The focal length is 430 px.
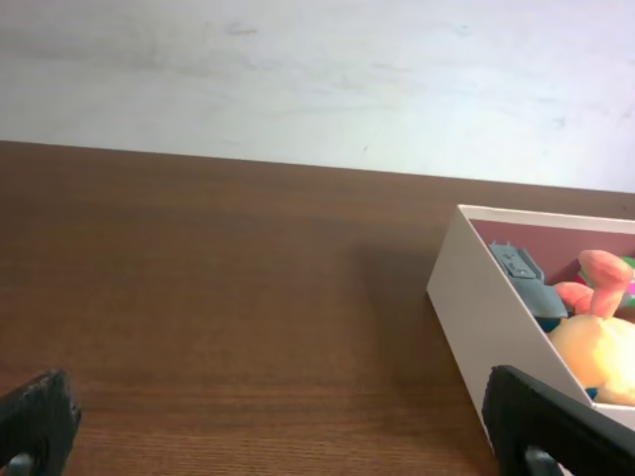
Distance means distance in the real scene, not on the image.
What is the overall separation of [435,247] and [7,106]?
22.53 inches

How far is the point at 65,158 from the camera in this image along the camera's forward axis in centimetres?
53.6

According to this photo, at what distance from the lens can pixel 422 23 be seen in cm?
53.6

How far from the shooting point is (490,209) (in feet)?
1.20

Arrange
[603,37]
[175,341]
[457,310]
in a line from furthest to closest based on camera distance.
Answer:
1. [603,37]
2. [457,310]
3. [175,341]

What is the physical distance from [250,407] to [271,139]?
0.41m

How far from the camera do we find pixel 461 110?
60.1 centimetres

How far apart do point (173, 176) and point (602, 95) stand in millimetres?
584

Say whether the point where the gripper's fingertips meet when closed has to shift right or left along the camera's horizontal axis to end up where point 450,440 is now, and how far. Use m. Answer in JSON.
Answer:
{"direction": "right", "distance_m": 0.093}

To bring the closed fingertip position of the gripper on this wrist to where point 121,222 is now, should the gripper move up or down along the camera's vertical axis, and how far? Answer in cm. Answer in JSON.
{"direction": "up", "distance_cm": 5.0}

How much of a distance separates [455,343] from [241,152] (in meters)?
0.40

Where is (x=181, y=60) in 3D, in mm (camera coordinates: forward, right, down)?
(529, -171, -225)

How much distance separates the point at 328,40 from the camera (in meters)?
0.54

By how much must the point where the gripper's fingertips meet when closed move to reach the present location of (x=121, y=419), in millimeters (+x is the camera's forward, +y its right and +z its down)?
(159, -112, 78)

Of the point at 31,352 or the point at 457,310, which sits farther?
the point at 457,310

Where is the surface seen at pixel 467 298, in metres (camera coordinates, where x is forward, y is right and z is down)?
(0.330, 0.111, 0.045)

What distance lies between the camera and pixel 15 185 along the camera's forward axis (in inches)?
18.17

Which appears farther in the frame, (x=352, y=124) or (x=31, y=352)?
(x=352, y=124)

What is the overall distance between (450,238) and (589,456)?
0.31m

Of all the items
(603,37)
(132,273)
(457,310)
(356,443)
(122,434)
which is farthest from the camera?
(603,37)

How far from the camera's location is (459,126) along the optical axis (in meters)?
0.61

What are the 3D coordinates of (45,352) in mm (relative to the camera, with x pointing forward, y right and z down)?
(285, -190, 80)

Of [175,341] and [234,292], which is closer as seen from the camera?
[175,341]

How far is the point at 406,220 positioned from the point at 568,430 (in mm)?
458

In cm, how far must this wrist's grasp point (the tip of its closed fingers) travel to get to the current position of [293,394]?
21.0

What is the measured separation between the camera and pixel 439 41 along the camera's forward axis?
55.0 centimetres

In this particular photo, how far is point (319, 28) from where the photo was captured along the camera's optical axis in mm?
527
